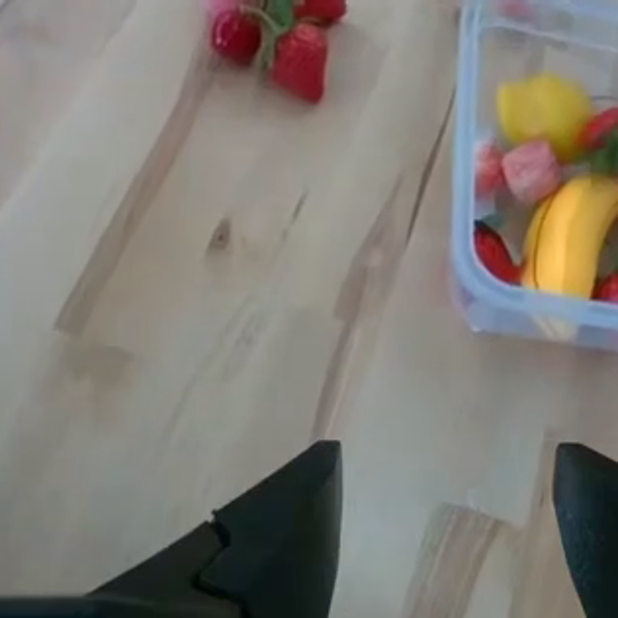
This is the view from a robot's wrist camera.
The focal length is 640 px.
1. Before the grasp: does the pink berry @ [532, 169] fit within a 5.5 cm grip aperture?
Yep.
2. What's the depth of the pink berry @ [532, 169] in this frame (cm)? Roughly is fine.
30 cm.
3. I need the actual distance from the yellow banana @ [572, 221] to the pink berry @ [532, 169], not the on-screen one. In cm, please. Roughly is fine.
3 cm.
